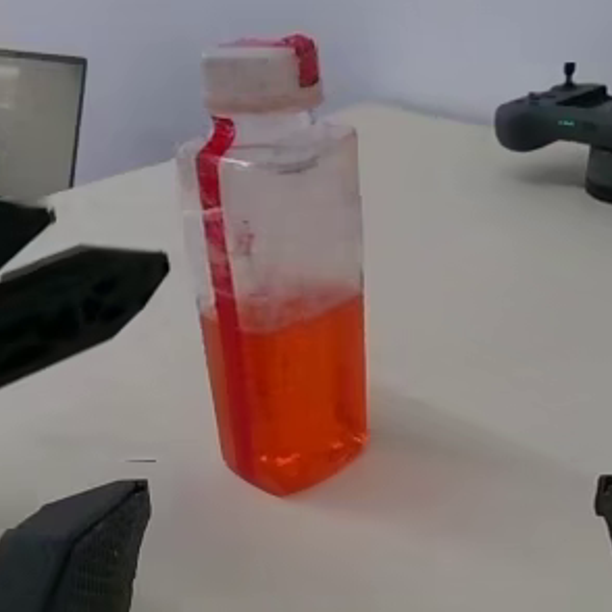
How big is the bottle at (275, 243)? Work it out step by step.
Physical size: about 16.0 cm
Edge pixels: (258, 41), (297, 489)
Size in pixels = sqrt((297 - 258)^2 + (489 - 41)^2) = 450 px
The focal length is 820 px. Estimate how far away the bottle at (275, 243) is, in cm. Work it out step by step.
Distance = focal length * physical size / size in pixels = 820 * 16.0 / 450 = 29.2 cm
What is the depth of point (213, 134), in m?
0.277
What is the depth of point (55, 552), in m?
0.076
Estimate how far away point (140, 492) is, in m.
0.100
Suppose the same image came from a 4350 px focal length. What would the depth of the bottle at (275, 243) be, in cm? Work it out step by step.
Distance = focal length * physical size / size in pixels = 4350 * 16.0 / 450 = 154.7 cm
